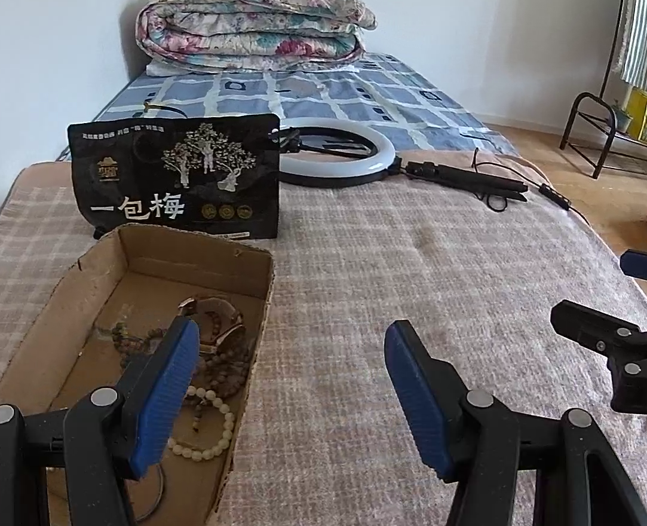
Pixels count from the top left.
[INFO] the black snack bag at column 177, row 192 to the folded floral quilt at column 252, row 21 dist (centimetres): 84.3
[INFO] depth at the black snack bag at column 177, row 192 (centimetres): 36.9
[INFO] the spot at column 389, row 494 camera distance (centimetres): 22.9
[INFO] depth at the folded floral quilt at column 252, row 21 (centimetres): 91.4
[INFO] the spot at column 300, row 398 to the spot at column 389, row 494 straight line (centimetres): 10.7
[INFO] straight-line distance the spot at column 158, row 360 to the spot at column 339, row 433 (centimetres): 21.0
[INFO] the spot at column 226, row 20 range from camera (centimetres): 89.1
[INFO] the spot at column 2, row 61 depth value (centimetres): 33.6
